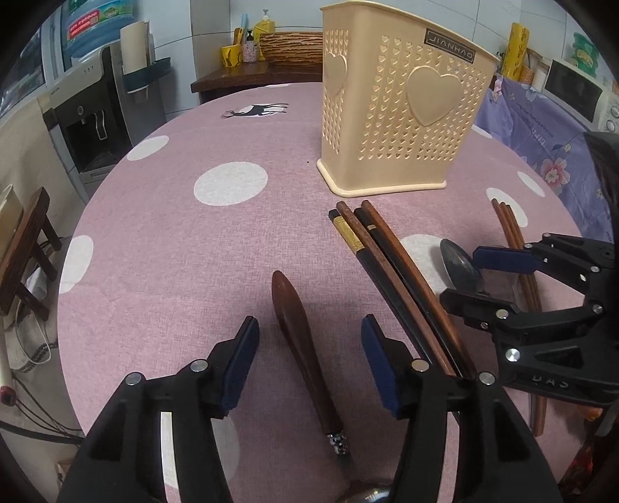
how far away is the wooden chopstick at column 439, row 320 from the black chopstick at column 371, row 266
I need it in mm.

57

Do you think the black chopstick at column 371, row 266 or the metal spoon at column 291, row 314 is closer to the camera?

metal spoon

